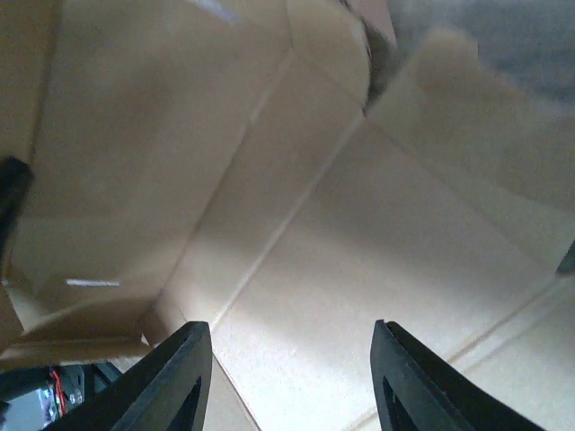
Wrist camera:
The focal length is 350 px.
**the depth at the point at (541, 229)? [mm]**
Looks like 108 millimeters.

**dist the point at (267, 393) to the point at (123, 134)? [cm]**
The distance is about 15.6 centimeters.

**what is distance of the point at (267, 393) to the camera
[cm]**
Maybe 19.5 centimeters.

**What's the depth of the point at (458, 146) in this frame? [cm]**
Approximately 12.2 centimeters.

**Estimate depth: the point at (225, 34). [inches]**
6.2 inches or so.

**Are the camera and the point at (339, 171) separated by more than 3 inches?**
Yes

